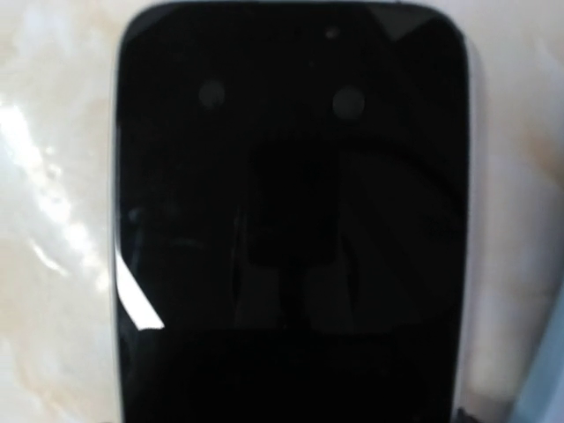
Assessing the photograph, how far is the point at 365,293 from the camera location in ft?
0.279

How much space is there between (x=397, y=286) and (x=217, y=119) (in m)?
0.047

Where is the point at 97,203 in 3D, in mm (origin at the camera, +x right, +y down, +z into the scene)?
(-39, -2, 94)

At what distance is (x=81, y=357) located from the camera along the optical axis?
0.317 ft

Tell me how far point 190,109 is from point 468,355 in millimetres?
82

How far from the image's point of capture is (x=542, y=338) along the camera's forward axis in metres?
0.098

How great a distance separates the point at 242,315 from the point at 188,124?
38 millimetres

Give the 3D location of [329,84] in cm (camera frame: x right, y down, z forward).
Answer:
(1.0, -2.4, 8.3)

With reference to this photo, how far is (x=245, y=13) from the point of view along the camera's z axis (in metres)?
0.083

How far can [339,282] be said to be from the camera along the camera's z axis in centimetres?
8.5

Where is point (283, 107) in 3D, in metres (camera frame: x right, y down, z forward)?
(0.001, -0.020, 0.084)

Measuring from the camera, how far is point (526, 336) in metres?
0.098

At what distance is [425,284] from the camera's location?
0.085 metres

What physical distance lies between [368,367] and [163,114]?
2.52 inches

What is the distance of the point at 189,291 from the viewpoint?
0.085m

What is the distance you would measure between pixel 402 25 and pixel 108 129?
0.064m

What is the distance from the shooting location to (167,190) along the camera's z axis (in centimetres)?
8.5
